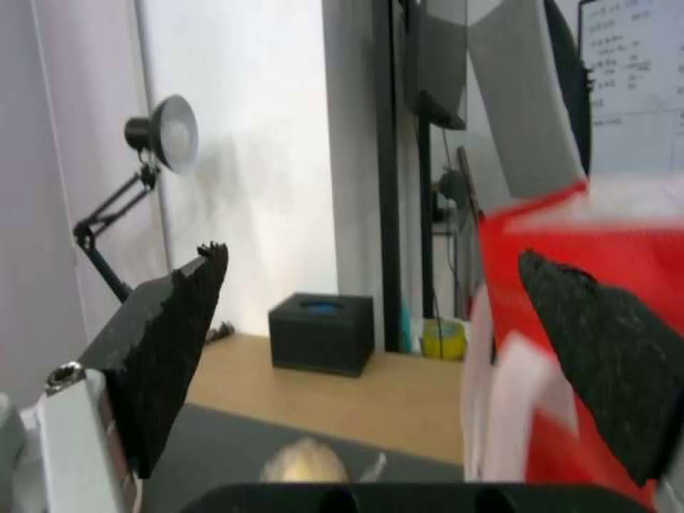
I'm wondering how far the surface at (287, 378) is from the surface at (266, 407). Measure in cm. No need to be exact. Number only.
9
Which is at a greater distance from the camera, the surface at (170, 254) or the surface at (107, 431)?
surface at (170, 254)
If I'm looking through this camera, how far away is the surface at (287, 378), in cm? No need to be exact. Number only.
71
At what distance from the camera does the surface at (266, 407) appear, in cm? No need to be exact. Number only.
63
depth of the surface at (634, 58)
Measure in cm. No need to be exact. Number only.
213
